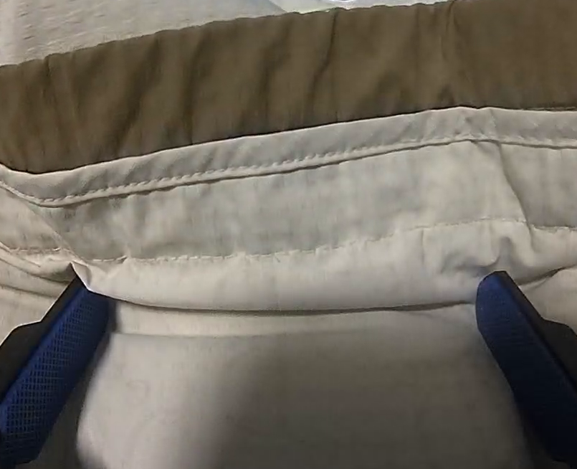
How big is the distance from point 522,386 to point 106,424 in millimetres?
94

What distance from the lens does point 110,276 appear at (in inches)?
4.00

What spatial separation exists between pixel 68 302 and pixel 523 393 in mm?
106

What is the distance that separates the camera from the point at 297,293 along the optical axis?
98 mm

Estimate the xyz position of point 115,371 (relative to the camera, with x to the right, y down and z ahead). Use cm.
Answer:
(-4.2, 3.5, 10.0)

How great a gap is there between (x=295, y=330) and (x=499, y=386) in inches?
2.07

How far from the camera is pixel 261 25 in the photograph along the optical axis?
8.3cm

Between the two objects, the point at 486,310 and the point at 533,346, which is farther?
the point at 486,310

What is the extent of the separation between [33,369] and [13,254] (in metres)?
0.049

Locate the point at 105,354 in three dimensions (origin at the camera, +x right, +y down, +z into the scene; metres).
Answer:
(-0.046, 0.032, 0.104)

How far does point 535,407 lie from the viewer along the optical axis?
0.252ft

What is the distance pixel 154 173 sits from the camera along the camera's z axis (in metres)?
0.091

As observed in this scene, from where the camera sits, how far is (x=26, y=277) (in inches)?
4.42

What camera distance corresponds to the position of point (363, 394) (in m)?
0.096

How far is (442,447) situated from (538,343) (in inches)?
1.24

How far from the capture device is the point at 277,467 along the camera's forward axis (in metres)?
0.087

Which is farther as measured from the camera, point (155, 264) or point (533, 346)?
point (155, 264)

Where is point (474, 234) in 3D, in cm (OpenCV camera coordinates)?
(4.2, 0.1, 9.4)

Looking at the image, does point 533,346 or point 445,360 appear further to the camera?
point 445,360

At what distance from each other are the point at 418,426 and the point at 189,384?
53mm

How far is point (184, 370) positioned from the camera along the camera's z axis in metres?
0.101
